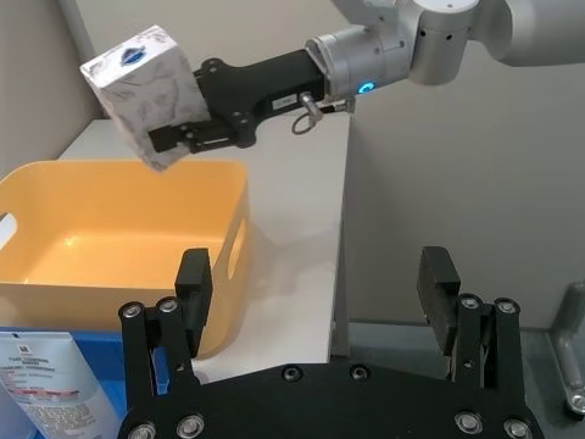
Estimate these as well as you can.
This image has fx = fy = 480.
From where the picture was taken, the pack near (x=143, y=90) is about 13 inches away.
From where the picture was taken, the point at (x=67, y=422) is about 13 inches away.
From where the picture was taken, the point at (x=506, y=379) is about 5 inches away.
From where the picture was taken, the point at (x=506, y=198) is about 35 inches away.
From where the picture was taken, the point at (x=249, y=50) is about 30 inches away.
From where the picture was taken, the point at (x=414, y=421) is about 4 inches away.
